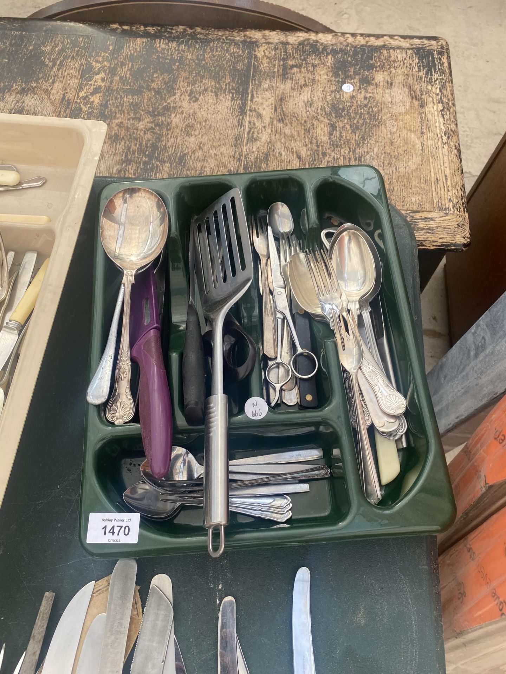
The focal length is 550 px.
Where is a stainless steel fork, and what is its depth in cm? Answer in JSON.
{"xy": [346, 358], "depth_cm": 53.8}
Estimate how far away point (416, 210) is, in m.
0.727
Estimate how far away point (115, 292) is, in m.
0.579
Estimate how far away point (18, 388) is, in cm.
50.9
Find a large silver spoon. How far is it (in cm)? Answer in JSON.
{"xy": [130, 254], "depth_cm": 57.1}
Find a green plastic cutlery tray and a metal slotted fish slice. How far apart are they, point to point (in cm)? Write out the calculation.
Green plastic cutlery tray: at (279, 424), depth ≈ 51.3 cm
Metal slotted fish slice: at (217, 301), depth ≈ 53.8 cm
Difference across the image ≈ 13.1 cm
Depth difference = 53.8 − 51.3 = 2.5 cm
Straight-line distance = √(difference across the image² + depth difference²) = √(13.1² + 2.5²) = 13.3 cm
